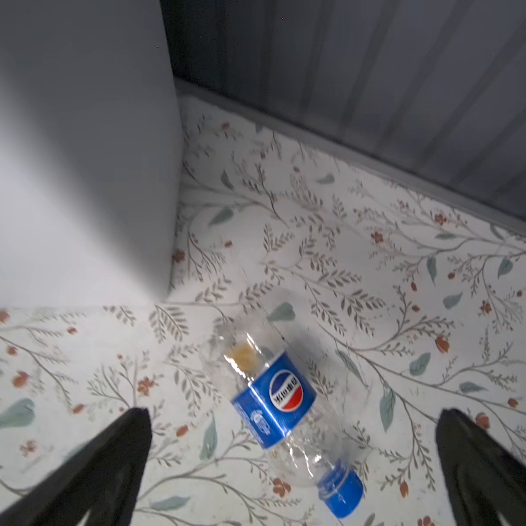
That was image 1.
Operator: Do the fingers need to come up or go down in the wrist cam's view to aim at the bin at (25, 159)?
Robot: Up
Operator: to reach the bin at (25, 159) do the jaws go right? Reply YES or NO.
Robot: NO
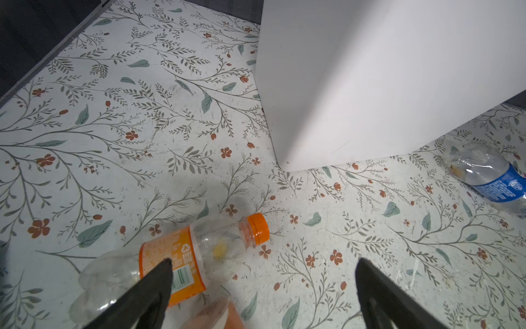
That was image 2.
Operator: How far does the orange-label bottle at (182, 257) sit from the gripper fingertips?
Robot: 0.091 m
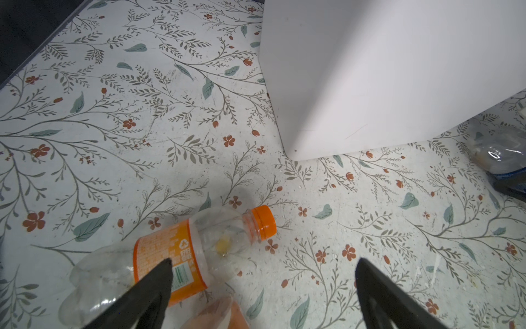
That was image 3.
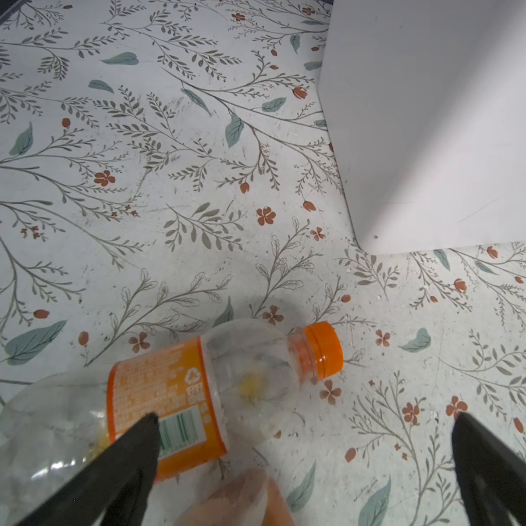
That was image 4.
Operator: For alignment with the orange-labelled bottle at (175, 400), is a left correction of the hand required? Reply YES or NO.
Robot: YES
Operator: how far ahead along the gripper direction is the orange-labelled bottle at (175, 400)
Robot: 0.030 m
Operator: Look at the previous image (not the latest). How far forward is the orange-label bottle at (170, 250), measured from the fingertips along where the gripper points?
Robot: 0.037 m
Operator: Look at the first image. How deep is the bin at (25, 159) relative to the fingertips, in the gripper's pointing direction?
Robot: 0.037 m
